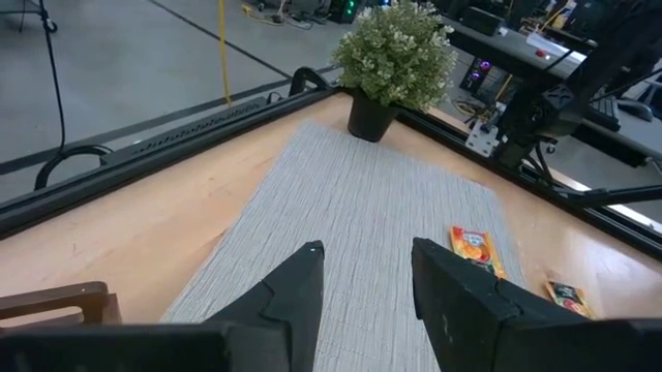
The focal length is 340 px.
[INFO] point (21,65) vs point (316,84) depth delta: 1.21 m
[INFO] line length point (307,19) to point (184,75): 2.70 m
[INFO] point (307,19) depth: 4.51 m
[INFO] closer one (point (515,215), point (160,25)): Point (515,215)
